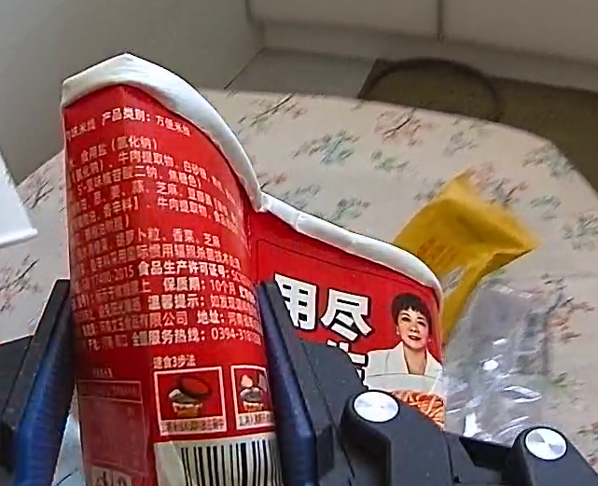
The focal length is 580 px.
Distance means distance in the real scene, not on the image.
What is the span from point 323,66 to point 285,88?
0.101m

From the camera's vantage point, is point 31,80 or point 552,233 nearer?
point 552,233

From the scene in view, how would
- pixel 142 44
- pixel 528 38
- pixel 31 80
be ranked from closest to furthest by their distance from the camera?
1. pixel 31 80
2. pixel 142 44
3. pixel 528 38

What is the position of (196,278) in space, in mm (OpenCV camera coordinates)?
(-16, 6, 90)

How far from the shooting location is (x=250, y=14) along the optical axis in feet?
3.680

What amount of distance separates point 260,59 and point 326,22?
183mm

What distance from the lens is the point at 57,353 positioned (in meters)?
0.092

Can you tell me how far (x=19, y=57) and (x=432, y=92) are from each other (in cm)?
71.6

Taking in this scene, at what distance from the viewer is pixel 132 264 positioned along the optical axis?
90 millimetres

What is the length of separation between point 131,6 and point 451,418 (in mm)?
742

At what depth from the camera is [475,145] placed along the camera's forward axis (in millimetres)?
483

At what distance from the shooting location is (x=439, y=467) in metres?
0.072

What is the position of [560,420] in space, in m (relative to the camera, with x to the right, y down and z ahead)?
(0.162, 0.109, 0.312)

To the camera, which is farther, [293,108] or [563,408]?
[293,108]

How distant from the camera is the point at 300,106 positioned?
20.88 inches

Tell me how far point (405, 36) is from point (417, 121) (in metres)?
0.608

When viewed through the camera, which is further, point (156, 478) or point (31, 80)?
point (31, 80)

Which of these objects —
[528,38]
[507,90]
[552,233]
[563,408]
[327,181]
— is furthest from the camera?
[507,90]

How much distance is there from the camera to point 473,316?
334mm

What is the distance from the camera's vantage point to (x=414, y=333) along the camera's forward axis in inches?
6.27

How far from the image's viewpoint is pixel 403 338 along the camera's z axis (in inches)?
6.17

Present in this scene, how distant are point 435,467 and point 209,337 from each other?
1.54 inches

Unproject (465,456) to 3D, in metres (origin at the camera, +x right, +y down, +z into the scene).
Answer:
(0.026, 0.032, 0.081)
